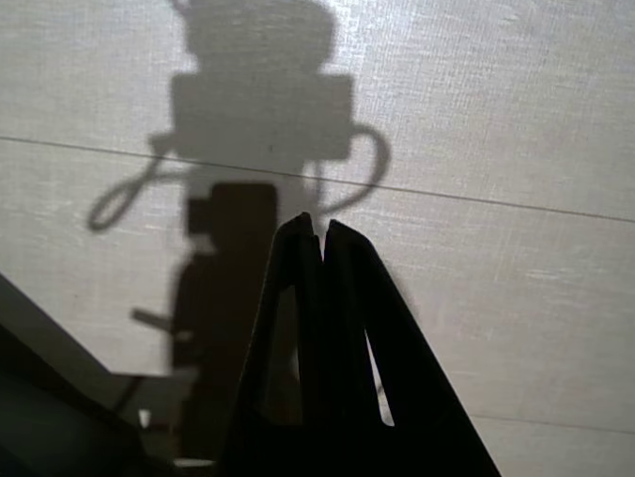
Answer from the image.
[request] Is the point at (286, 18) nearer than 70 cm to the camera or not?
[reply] yes
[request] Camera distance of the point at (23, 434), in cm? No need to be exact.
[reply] 38
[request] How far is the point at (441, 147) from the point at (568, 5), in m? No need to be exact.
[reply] 0.12
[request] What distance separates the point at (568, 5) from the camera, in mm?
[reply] 427
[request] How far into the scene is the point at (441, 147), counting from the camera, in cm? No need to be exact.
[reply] 45
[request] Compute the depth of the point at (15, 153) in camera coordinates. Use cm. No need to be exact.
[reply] 44
